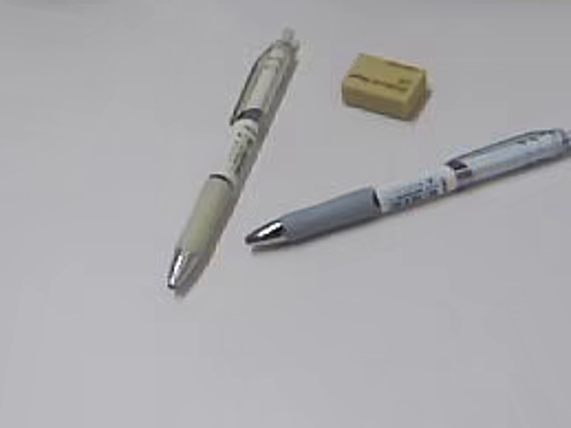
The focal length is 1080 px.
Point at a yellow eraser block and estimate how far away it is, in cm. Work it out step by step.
Position in the image: (382, 84)
Endpoints: (346, 77), (423, 96)
Apparent size = sqrt((423 - 346)^2 + (96 - 77)^2) = 79 px
True size ≈ 3.4 cm
Distance = focal length * true size / apparent size = 1080 * 3.4 / 79 = 46.5 cm
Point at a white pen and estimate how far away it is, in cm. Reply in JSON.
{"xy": [270, 73], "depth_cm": 46.7}
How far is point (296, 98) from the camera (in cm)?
46.7
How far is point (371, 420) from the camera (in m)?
0.376
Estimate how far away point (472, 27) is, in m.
0.481
